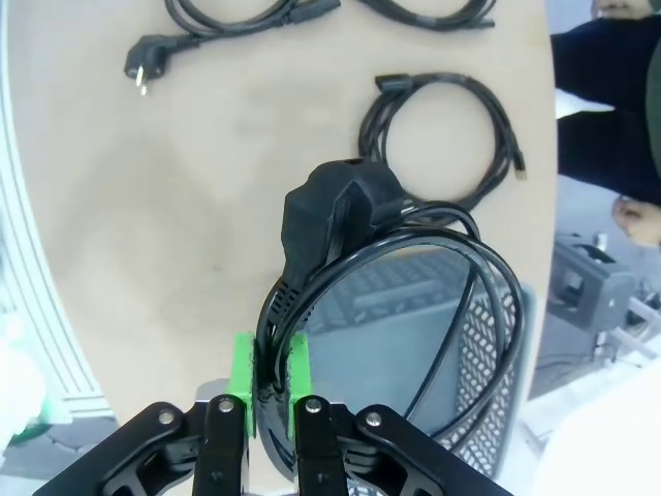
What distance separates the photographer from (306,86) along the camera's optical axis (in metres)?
0.318

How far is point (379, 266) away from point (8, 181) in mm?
528

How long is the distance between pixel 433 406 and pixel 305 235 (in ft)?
1.463

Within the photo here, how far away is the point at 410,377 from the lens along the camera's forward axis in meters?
0.451

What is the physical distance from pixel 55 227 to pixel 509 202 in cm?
49.6

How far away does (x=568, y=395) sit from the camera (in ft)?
5.617

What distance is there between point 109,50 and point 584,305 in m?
1.549

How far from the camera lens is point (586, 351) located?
1.724m

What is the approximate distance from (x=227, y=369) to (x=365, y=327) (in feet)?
0.680

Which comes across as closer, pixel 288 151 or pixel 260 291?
pixel 288 151

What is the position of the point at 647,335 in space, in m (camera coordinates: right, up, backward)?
(2.218, -0.545, -1.920)

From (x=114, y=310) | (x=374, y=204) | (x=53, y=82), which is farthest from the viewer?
(x=114, y=310)

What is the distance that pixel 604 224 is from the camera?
149.6 cm

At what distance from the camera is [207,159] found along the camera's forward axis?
32.2 centimetres

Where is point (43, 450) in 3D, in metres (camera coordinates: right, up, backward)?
(-1.519, -1.019, -1.375)

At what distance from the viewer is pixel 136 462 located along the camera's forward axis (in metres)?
0.076

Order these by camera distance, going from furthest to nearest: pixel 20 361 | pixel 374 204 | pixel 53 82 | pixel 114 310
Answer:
pixel 20 361
pixel 114 310
pixel 53 82
pixel 374 204

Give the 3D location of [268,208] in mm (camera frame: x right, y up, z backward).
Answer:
(-59, 46, -349)

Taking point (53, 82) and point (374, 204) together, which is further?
point (53, 82)

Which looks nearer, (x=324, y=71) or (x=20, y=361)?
(x=324, y=71)

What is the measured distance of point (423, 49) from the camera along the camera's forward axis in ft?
1.065

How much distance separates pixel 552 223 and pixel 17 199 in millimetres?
740

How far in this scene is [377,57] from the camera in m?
0.320
